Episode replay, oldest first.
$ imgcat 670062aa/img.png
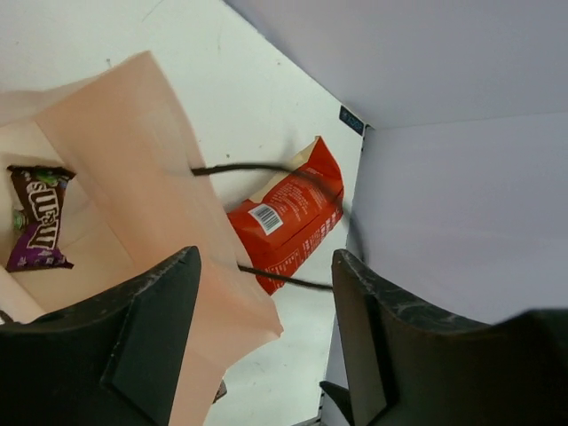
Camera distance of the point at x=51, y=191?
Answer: I'd say 359 millimeters.
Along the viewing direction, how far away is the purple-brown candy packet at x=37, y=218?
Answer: Approximately 354 millimeters.
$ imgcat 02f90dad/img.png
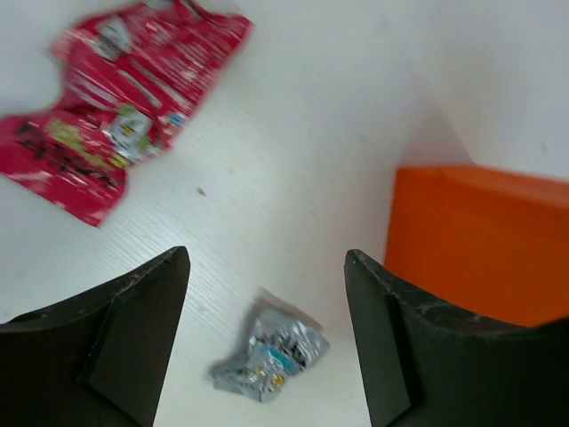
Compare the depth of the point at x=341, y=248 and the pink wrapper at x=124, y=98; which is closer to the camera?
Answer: The nearer one is the pink wrapper at x=124, y=98.
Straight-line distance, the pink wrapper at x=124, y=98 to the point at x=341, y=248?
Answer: Estimated: 229 millimeters.
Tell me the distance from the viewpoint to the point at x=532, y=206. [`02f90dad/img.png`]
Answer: Approximately 222 millimeters.
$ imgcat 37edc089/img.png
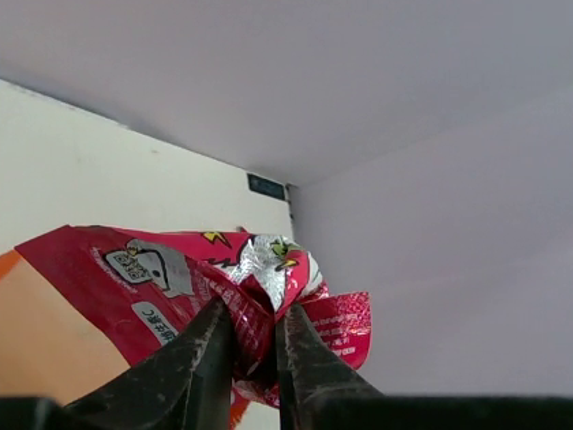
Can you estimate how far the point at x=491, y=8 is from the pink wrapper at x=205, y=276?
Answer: I'd say 607 millimeters.
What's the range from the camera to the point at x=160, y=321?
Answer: The point at x=160, y=321 sits about 167 millimeters away.
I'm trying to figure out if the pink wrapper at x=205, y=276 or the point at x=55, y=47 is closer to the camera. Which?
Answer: The pink wrapper at x=205, y=276 is nearer.
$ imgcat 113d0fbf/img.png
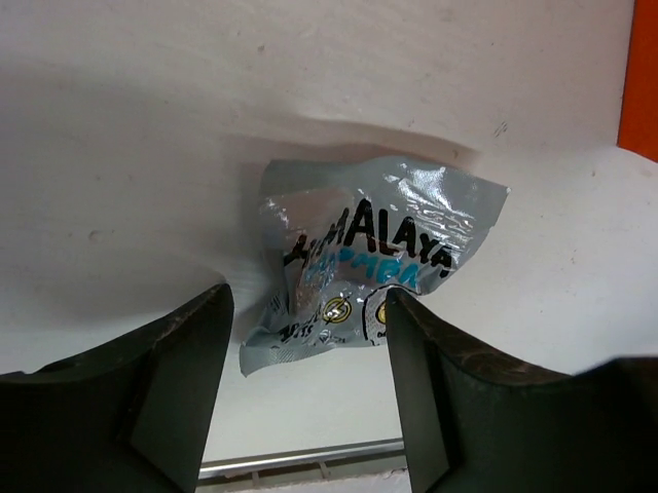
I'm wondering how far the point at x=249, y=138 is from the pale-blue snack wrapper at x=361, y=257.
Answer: Somewhere around 59 millimeters.
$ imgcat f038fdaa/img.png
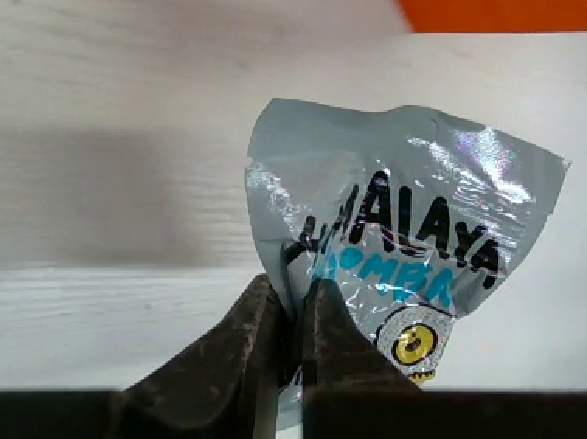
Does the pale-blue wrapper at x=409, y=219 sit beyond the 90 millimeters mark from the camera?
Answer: Yep.
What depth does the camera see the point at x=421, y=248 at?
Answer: The camera is 142 millimeters from the point at x=421, y=248.
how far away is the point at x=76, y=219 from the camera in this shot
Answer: 217 millimeters from the camera.
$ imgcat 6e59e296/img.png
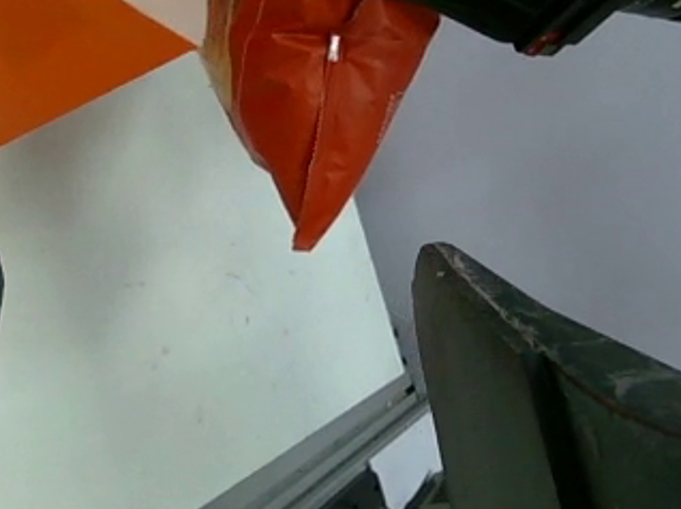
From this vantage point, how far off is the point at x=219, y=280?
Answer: Maybe 641 millimeters.
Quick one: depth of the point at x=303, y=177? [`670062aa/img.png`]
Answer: It's roughly 584 millimeters from the lens.
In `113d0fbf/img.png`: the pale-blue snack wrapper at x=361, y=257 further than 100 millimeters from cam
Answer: Yep.
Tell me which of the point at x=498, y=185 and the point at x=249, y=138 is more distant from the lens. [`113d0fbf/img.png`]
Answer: Farther: the point at x=498, y=185
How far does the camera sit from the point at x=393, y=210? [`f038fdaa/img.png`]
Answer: It's about 138 millimeters away.
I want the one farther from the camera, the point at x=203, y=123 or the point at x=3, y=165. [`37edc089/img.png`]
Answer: I think the point at x=203, y=123.
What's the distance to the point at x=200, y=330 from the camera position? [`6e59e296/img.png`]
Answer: Around 611 millimeters.
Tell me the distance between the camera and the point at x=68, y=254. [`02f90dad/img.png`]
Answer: The camera is 254 millimeters from the point at x=68, y=254.
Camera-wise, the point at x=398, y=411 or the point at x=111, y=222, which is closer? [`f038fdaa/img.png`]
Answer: That's the point at x=398, y=411.
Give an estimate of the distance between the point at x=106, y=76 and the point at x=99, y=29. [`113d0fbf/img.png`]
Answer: ~10 millimeters
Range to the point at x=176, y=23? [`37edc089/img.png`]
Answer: About 573 millimeters.
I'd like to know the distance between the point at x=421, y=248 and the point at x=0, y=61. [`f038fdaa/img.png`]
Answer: ~145 millimeters
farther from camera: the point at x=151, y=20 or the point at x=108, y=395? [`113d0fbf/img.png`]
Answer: The point at x=151, y=20 is further.
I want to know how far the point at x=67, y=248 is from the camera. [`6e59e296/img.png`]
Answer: I'd estimate 516 millimeters.
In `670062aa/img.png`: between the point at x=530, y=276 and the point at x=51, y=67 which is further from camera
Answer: Farther: the point at x=530, y=276
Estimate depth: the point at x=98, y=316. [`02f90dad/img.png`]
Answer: It's about 78 millimeters away.
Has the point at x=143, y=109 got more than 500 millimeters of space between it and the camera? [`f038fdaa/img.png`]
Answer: Nope.
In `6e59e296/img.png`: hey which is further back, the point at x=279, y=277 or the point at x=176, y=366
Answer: the point at x=279, y=277
